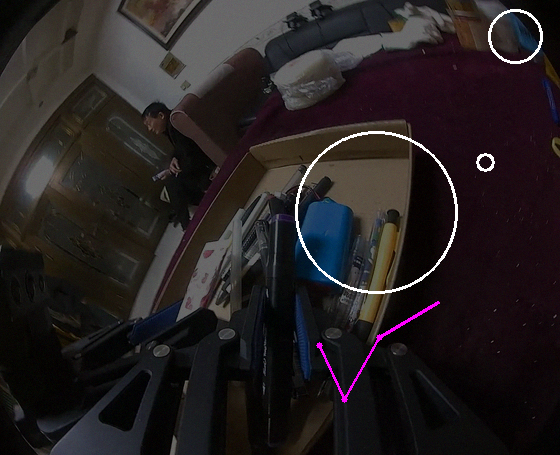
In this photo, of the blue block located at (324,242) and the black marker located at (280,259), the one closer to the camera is the black marker.
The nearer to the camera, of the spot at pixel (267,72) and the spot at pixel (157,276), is the spot at pixel (267,72).
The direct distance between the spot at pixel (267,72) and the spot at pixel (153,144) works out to 2.130 m.
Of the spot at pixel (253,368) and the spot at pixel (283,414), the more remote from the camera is the spot at pixel (283,414).
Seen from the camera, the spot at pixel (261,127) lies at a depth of 0.372 m.
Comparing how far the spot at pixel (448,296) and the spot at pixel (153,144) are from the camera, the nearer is the spot at pixel (448,296).
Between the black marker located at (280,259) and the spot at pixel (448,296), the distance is 0.108 m.
